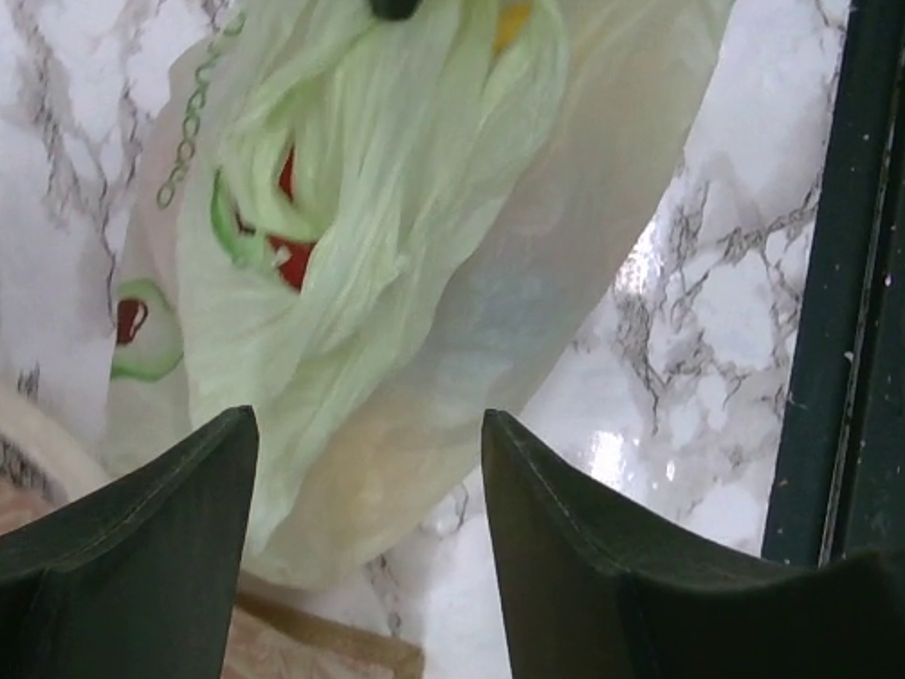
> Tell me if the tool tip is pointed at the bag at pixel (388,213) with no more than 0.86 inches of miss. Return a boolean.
True
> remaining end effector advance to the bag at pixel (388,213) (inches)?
2.3 inches.
